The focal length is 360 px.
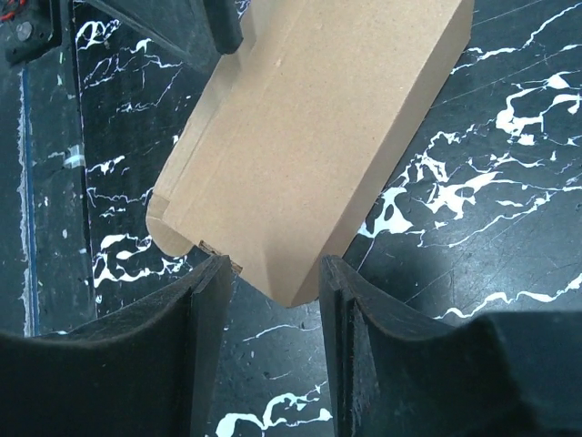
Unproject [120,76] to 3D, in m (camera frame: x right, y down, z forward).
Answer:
(-0.148, -0.126, 0.307)

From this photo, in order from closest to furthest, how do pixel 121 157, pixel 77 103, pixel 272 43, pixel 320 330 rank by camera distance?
pixel 272 43 → pixel 320 330 → pixel 121 157 → pixel 77 103

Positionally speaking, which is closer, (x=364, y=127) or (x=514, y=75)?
(x=364, y=127)

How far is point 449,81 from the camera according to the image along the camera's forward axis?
20.9 cm

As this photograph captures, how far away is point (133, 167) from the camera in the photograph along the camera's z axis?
29.0cm

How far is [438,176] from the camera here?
20.5 centimetres

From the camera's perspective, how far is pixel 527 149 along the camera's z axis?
19.1 centimetres

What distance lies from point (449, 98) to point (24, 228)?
36.9 cm

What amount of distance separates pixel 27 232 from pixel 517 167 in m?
0.391

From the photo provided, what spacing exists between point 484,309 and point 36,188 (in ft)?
1.239

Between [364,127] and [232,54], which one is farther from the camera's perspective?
[232,54]

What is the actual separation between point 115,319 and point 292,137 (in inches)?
5.03

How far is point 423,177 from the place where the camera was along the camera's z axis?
0.683 ft

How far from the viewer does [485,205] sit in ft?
0.639

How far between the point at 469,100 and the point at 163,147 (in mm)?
218

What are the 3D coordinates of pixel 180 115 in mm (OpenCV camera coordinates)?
(-87, -83, 278)

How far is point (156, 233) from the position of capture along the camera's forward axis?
234 millimetres

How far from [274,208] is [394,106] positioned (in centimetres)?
7.6

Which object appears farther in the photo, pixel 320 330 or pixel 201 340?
pixel 320 330

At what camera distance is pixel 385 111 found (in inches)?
6.60

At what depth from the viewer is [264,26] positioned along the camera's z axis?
19.7 centimetres

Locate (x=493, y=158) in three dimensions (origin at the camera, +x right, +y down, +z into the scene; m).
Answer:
(0.111, -0.035, 0.196)

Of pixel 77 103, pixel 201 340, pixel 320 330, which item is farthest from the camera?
pixel 77 103
